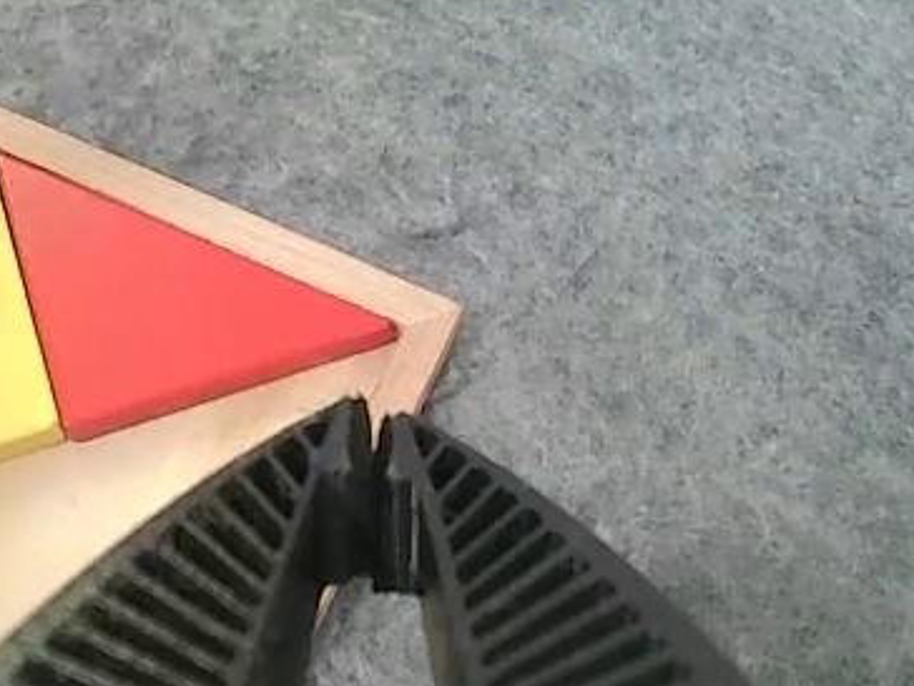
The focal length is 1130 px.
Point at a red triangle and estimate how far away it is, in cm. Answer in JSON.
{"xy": [159, 322], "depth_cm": 23.3}
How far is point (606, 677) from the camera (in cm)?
9.2
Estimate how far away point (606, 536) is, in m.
0.230
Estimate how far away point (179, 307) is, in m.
0.235
